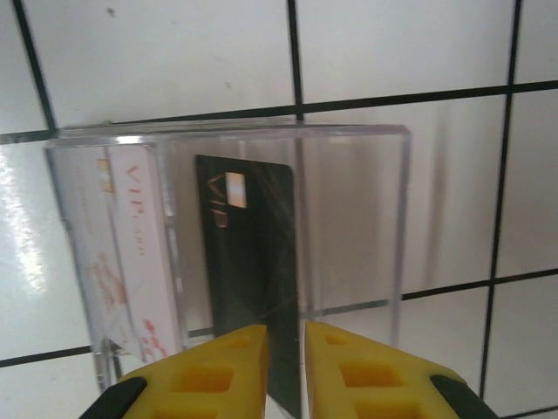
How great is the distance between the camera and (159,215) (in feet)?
0.34

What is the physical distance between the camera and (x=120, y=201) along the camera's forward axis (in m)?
0.11

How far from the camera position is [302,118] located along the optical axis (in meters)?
0.15

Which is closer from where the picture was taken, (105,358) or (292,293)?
(292,293)

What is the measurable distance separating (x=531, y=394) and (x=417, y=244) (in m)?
0.14

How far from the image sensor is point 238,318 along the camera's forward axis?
0.12 m

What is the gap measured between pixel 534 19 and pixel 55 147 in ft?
0.69

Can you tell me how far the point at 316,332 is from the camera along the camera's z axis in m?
0.08

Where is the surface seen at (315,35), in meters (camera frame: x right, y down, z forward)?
(0.015, -0.073, 0.140)

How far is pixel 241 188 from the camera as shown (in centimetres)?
10.8

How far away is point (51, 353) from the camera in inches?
6.36

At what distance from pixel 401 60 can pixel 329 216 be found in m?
0.07

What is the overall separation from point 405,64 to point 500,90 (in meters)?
0.05

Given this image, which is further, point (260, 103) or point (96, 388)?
point (96, 388)

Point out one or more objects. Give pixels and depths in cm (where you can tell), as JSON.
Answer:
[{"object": "black card", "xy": [254, 244], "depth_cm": 10.9}, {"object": "white card", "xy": [139, 253], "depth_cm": 11.6}, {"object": "clear box", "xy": [357, 218]}]

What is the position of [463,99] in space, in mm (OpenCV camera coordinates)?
(85, -52, 156)

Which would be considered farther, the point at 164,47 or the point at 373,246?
the point at 373,246

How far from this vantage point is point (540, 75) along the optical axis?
0.520 ft
